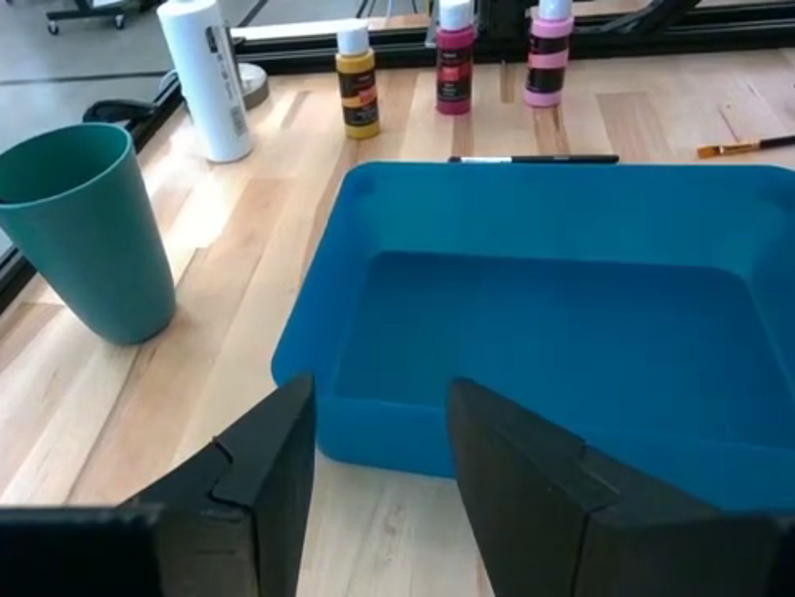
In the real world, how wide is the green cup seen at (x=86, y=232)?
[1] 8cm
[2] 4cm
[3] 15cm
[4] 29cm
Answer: [1] 8cm
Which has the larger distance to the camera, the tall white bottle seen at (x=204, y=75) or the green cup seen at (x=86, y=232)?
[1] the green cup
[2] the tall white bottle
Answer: [2] the tall white bottle
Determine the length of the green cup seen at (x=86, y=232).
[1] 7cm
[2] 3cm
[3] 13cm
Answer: [3] 13cm
